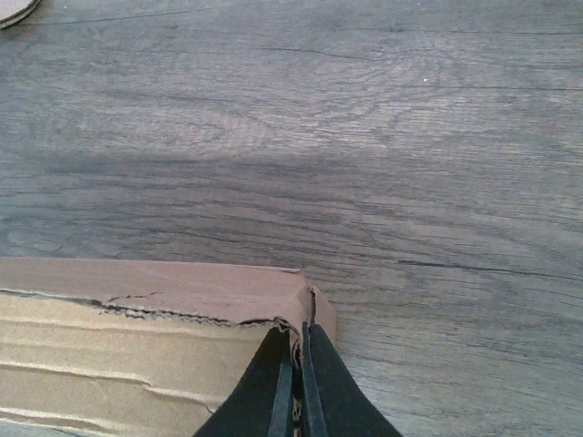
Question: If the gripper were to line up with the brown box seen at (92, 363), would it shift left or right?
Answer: left

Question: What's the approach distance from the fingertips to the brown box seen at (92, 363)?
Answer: about 0.025 meters

